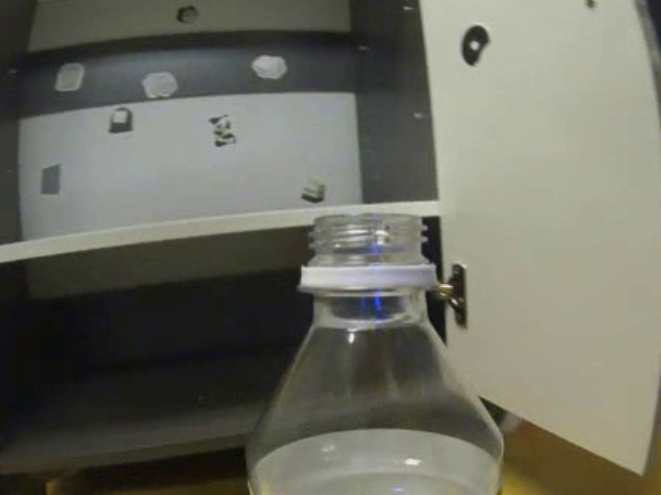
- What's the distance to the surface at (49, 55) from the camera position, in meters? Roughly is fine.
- The camera is 0.56 m from the surface at (49, 55).
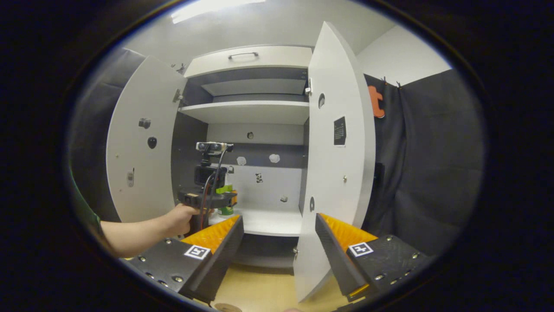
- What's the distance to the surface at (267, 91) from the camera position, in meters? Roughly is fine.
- The camera is 0.59 m from the surface at (267, 91).
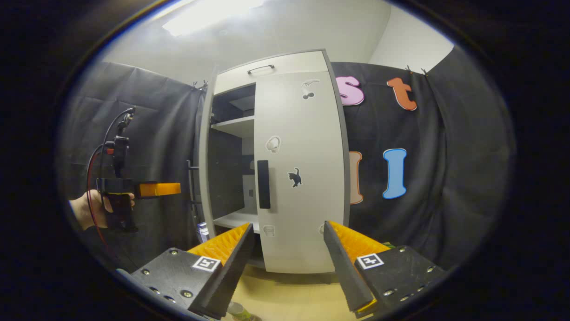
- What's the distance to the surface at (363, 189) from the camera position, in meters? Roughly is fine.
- The camera is 0.71 m from the surface at (363, 189).
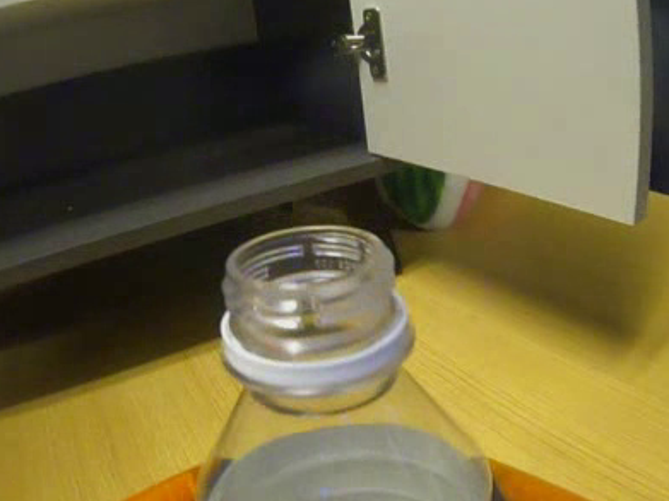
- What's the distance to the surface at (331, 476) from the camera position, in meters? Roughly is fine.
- The camera is 0.10 m from the surface at (331, 476).
